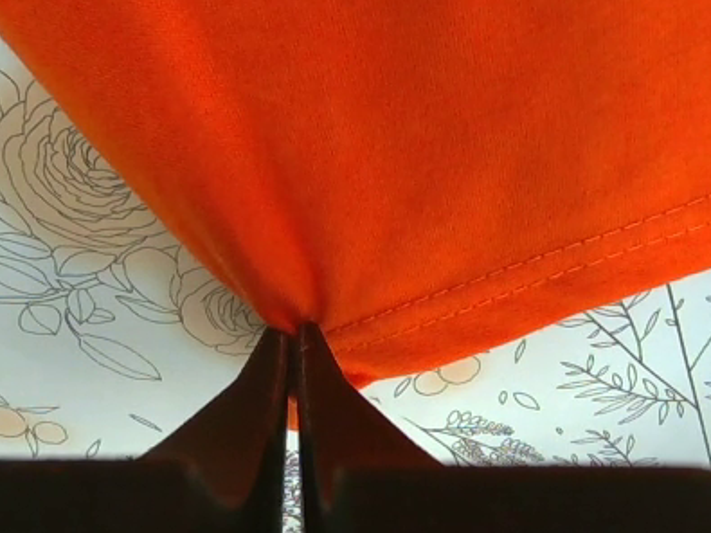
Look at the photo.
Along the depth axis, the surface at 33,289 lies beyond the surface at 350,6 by 28 mm.
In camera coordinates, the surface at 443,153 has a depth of 125 mm.
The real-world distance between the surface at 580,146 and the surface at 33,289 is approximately 107 mm.
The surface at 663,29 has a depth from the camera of 117 mm.
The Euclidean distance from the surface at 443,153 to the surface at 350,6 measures 31 mm.
